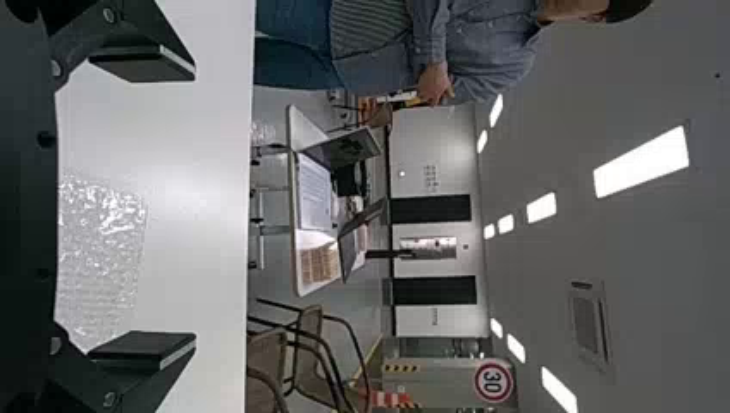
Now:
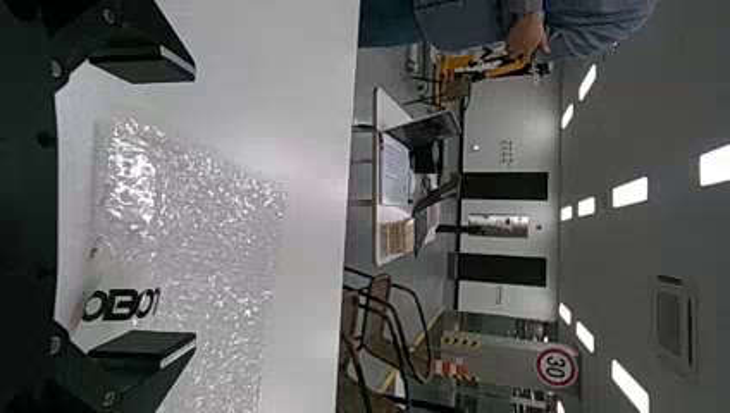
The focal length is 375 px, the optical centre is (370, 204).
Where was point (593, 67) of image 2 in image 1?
[499, 97]
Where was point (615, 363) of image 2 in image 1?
[544, 370]
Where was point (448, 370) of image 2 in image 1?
[390, 401]
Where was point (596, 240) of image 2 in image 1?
[517, 254]
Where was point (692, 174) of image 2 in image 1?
[589, 188]
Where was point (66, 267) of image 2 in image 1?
out of view
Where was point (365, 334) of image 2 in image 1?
[296, 374]
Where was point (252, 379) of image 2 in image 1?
out of view
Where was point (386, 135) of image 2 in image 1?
[302, 155]
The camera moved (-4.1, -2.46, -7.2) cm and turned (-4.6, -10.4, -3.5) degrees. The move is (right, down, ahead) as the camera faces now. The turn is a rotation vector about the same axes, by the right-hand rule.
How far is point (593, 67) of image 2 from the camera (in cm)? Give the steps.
Same point in image 1: (499, 97)
Lens distortion: small
Corrected for the turn = (499, 97) rotated by (4.6, 10.4, 3.5) degrees = (594, 64)
Shift in y = 64 - 67 = -3 px, too small to triangulate
Estimated depth ~ 647.8 cm
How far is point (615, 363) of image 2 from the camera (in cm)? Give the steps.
Same point in image 1: (544, 370)
Lens distortion: small
Corrected for the turn = (544, 370) rotated by (4.6, 10.4, 3.5) degrees = (616, 363)
Shift in x = 616 - 615 = 1 px, too small to triangulate
Estimated depth ~ 488.9 cm
